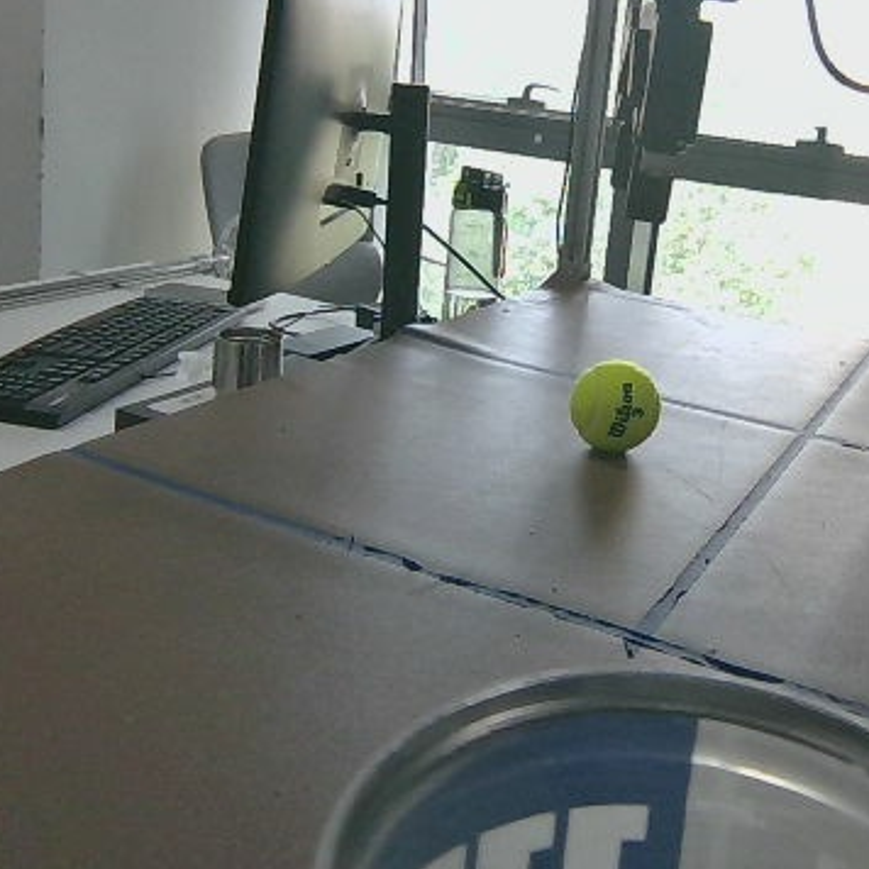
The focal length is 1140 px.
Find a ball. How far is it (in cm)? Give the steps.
Position in the image: (613, 401)
Edge pixels: (616, 362), (616, 452)
Size in the image = 452 - 362 = 90 px
Actual size ≈ 6.6 cm
Depth = focal length * actual size / size in the image = 1140 * 6.6 / 90 = 83.6 cm
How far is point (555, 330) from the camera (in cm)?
119.5
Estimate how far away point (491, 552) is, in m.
0.659
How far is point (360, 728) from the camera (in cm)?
48.1
